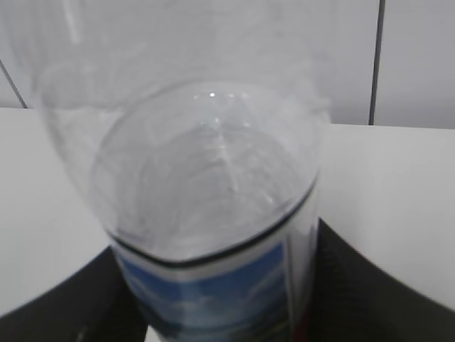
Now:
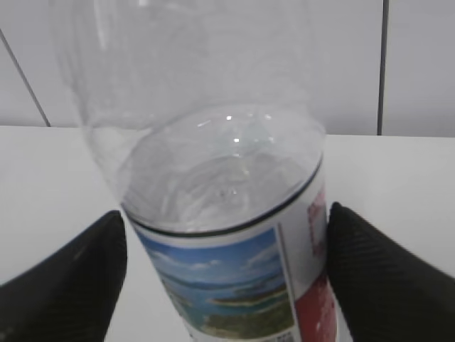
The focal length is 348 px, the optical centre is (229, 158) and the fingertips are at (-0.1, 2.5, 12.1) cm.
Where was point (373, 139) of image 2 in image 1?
[366, 129]
